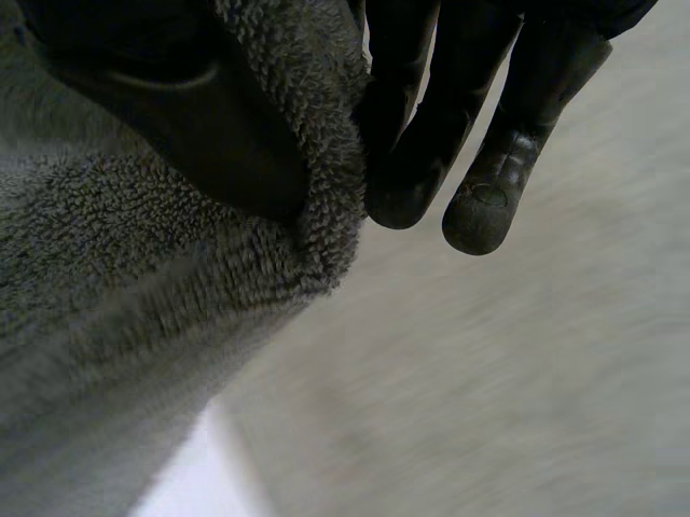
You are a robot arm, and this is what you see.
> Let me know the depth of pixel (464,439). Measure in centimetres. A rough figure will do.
52 centimetres
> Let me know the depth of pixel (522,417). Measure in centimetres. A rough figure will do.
50 centimetres
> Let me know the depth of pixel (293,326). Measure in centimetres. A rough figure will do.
58 centimetres
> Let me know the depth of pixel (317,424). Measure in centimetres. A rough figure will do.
56 centimetres
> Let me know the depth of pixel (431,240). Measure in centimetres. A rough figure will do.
54 centimetres
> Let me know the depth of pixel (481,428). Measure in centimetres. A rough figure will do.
51 centimetres
